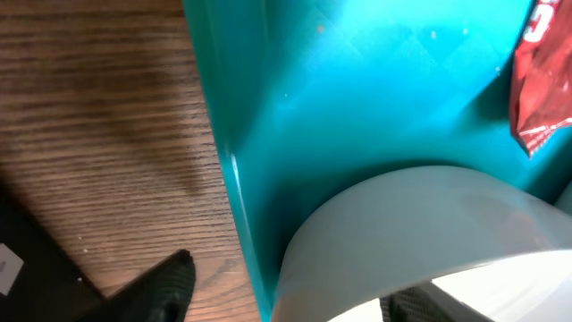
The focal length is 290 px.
Along where the gripper points, the separation between its tips and the red sachet at pixel <541, 86> is 0.7 cm.
Seen from the hand camera, aiming at the red sachet at pixel <541, 86> calls for a shift up.
The side-to-side move that centers the gripper on the red sachet at pixel <541, 86> is 6.8 cm to the right.
